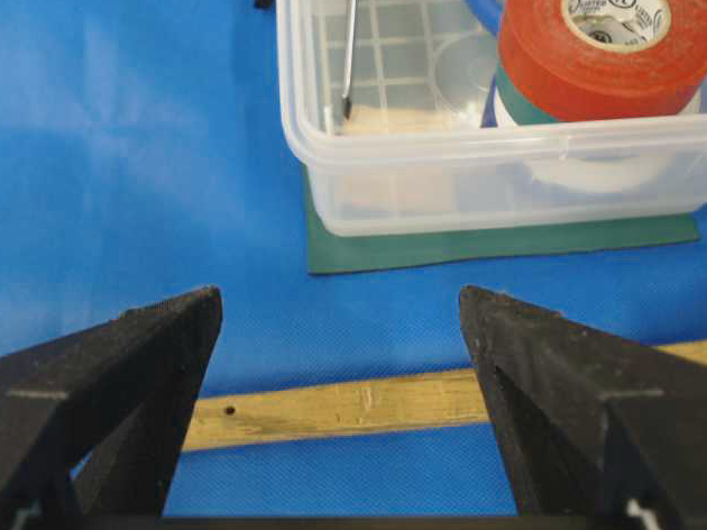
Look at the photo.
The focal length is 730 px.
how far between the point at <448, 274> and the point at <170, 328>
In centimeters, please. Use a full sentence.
As the crow flies, the point at <448, 274> to the point at <170, 328> is 18.8 cm.

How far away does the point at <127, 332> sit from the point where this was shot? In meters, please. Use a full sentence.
Looking through the camera, the point at <127, 332> is about 0.116 m away.

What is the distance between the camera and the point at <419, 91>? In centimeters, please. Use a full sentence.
Measured from the camera, the point at <419, 91> is 33.6 cm away.

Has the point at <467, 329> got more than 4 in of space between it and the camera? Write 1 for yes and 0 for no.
1

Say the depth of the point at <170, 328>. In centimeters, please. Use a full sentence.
Measured from the camera, the point at <170, 328> is 12.3 cm away.

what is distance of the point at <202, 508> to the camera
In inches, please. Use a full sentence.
From where the picture was taken, the point at <202, 508> is about 10.3 in away.

